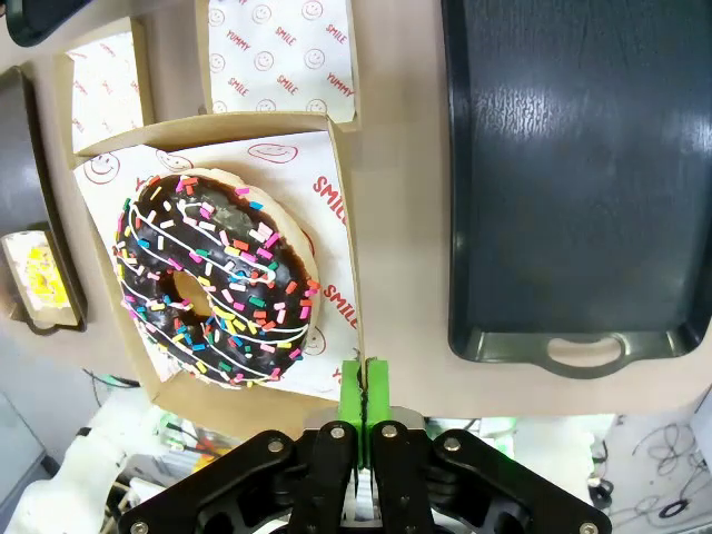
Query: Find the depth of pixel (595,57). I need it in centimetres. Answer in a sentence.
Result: From the lens, pixel (595,57) is about 25.0 centimetres away.
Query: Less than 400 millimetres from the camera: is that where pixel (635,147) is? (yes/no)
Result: Yes.
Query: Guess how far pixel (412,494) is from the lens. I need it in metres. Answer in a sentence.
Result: The depth of pixel (412,494) is 0.078 metres.
